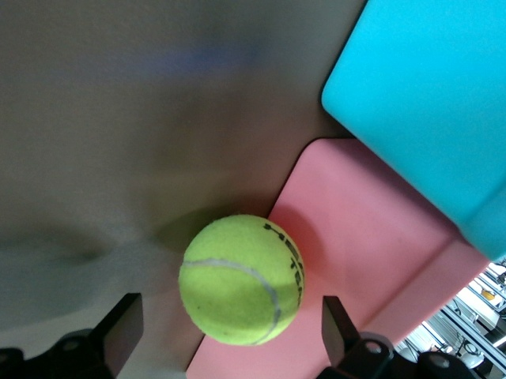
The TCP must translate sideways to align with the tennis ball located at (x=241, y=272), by 0.5 centimetres right.
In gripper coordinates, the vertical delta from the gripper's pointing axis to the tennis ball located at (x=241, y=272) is 2.7 centimetres up.
